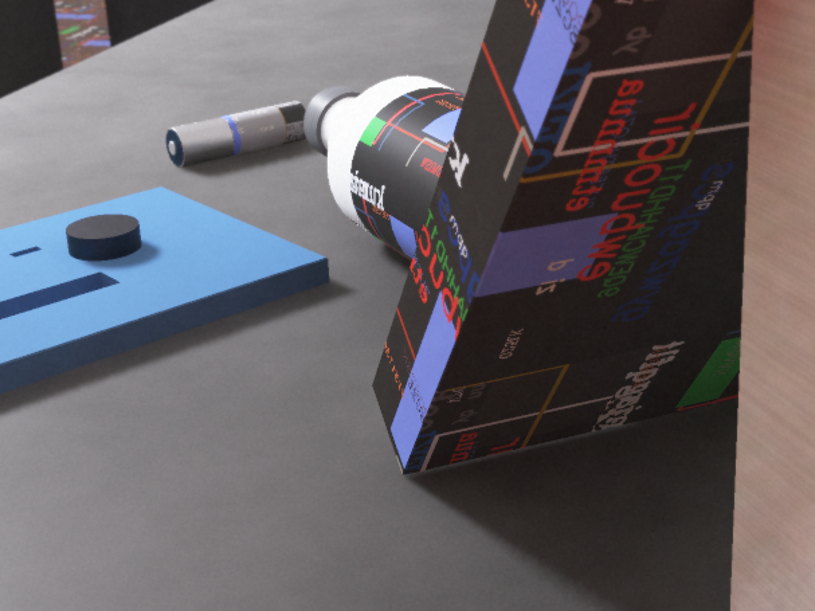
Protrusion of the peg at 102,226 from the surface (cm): 0.9
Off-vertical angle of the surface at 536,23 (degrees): 0
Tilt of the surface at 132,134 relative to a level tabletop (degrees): 0
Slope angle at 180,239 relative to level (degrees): 0
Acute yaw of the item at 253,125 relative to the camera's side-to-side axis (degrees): 34
